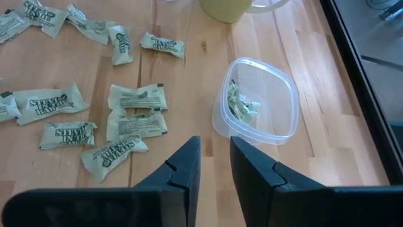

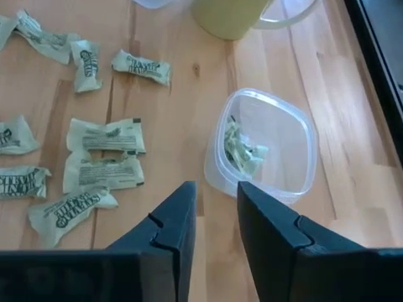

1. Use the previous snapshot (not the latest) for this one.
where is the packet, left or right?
left
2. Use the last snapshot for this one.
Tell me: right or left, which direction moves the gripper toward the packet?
left
